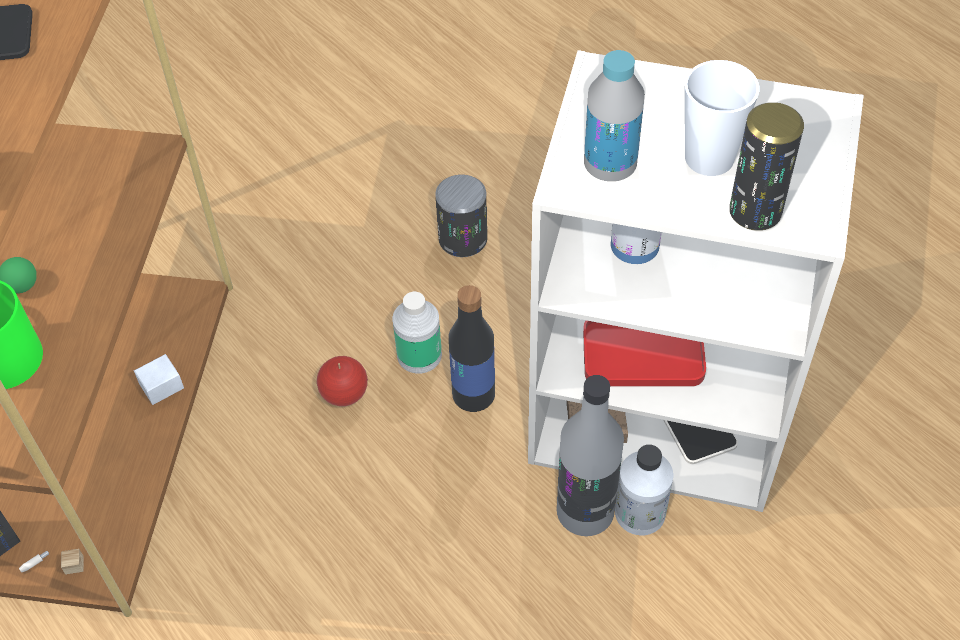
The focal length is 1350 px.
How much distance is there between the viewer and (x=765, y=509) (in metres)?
1.76

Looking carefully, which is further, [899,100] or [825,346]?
[899,100]

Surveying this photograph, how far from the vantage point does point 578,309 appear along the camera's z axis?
4.962ft

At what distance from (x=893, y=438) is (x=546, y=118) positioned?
2.477 ft

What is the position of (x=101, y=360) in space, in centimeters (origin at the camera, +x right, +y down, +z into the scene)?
(-42.9, 4.6, 152.7)

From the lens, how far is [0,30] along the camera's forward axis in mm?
1381

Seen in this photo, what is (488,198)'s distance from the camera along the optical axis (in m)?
2.08

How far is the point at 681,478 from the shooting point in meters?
1.78

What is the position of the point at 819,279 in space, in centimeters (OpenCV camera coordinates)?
(36.9, -4.4, 146.3)

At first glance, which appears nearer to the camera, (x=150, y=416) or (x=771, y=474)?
(x=771, y=474)

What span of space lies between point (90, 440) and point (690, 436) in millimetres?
812

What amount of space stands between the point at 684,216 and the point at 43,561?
0.94m

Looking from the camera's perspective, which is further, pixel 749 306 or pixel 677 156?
pixel 749 306

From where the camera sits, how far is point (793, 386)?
5.048 ft

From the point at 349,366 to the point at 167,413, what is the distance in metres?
0.26

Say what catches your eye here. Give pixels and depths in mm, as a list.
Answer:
- ball (18, 274): 1554 mm

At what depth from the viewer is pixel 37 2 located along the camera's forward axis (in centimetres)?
141.7

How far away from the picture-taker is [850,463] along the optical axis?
1.80 meters
